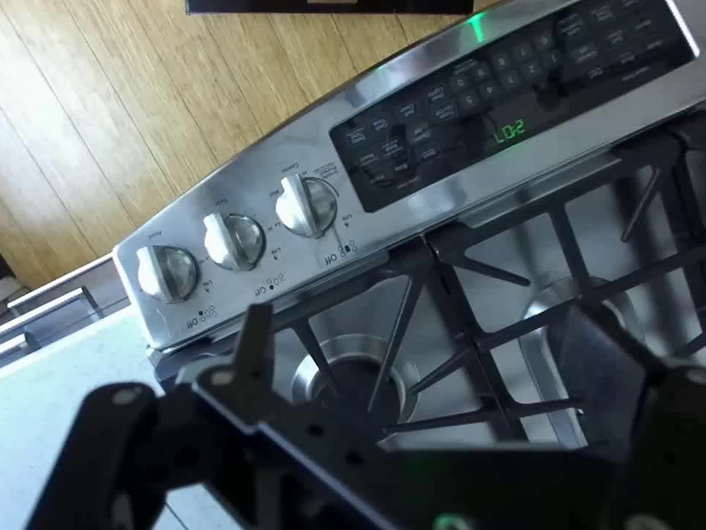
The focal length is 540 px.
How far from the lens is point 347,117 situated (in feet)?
1.528

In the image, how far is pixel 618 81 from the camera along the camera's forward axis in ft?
1.521

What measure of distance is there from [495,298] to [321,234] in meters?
0.171

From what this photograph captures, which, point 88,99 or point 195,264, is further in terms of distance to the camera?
point 88,99

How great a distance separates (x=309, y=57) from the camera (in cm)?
126.1

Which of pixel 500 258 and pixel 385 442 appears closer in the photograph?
pixel 500 258

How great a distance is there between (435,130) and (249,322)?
0.364 m

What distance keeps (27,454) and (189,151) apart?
0.914 metres

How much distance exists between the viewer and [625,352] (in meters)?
0.134

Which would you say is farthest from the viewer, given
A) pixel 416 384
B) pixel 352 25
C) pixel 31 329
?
pixel 352 25

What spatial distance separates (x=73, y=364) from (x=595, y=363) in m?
0.500

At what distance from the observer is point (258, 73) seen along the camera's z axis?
1.268 meters

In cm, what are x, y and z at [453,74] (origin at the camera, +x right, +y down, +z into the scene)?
(8.3, -16.0, 46.2)

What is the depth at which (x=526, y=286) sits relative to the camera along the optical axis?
0.501 metres

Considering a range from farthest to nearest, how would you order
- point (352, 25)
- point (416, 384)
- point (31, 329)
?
point (352, 25)
point (31, 329)
point (416, 384)

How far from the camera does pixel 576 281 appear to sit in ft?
1.627

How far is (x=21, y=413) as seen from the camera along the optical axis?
1.723 feet

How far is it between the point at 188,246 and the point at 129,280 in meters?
0.065

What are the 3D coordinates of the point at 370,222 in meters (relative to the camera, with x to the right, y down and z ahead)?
(0.014, -0.037, 0.471)

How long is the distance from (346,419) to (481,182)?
0.254 metres

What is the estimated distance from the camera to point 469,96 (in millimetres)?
466

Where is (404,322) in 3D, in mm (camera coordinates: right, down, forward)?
(45, 51, 491)
